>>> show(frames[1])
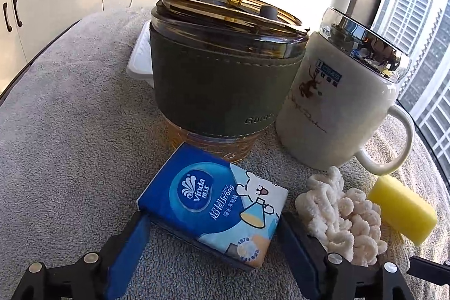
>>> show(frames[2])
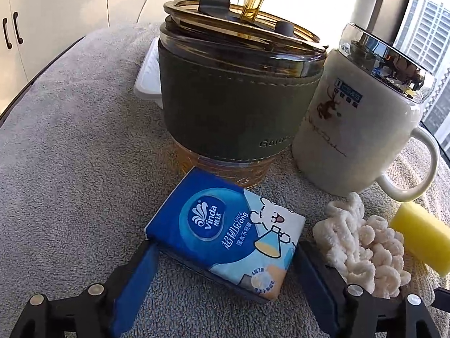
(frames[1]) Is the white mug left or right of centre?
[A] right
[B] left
[A] right

